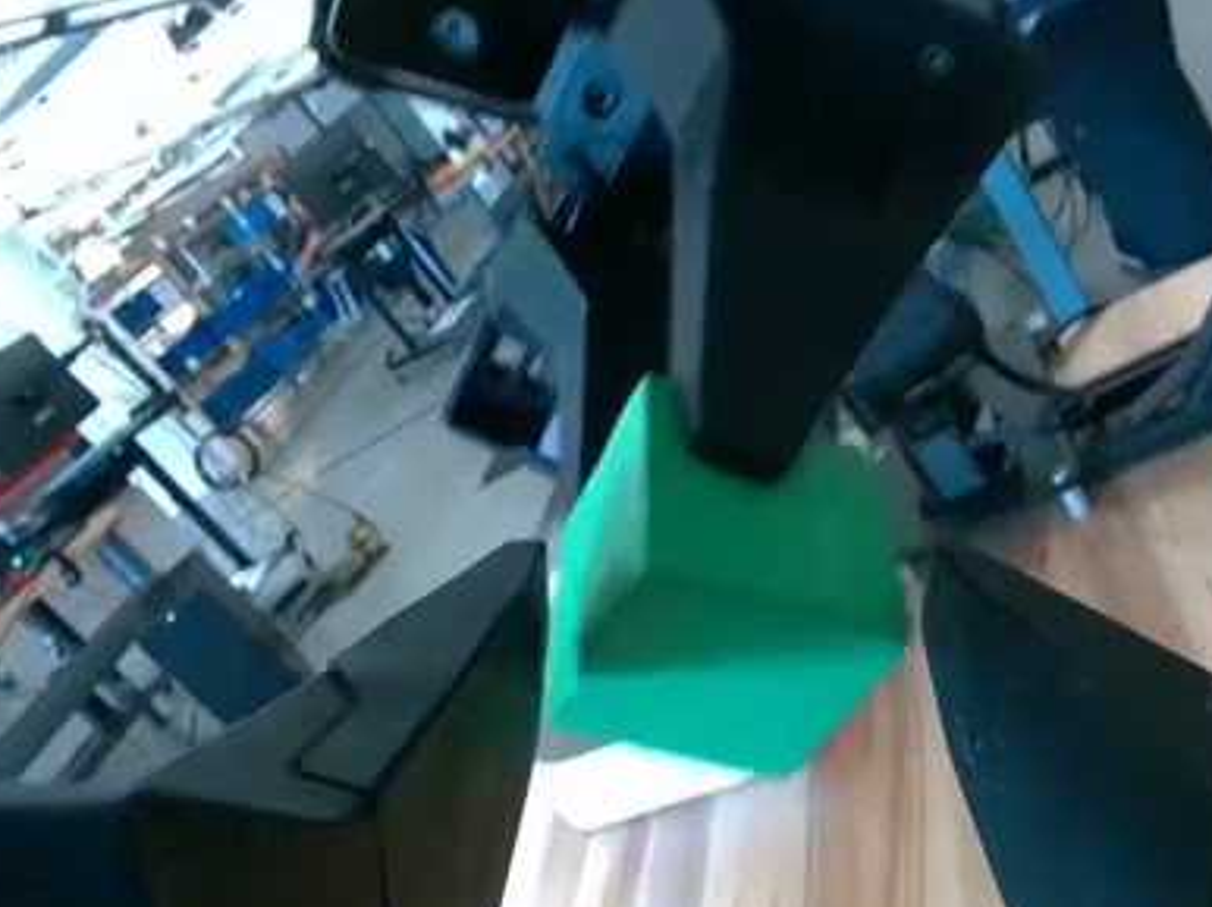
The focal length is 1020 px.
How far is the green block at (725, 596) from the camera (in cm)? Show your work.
Real size: about 3.7 cm
Opposite edges: (563, 536), (892, 659)
Size in pixels = sqrt((892 - 563)^2 + (659 - 536)^2) = 351 px
Distance = focal length * real size / size in pixels = 1020 * 3.7 / 351 = 10.8 cm
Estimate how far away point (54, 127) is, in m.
4.59
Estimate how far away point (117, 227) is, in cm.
467.0
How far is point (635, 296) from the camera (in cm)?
17.2
